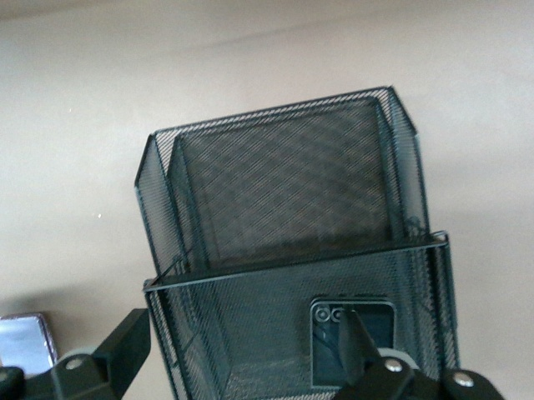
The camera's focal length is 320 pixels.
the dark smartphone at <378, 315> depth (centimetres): 27.0
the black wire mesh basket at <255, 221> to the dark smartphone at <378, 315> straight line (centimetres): 19.1
